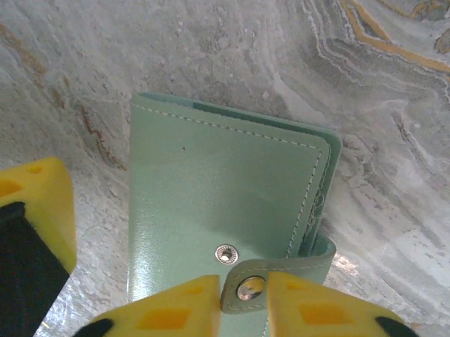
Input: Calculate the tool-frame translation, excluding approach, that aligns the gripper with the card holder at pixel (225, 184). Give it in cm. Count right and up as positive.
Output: [-0.7, 2.5]
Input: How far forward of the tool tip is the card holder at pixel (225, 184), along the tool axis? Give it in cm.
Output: 2.4
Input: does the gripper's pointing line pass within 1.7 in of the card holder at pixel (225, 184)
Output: yes
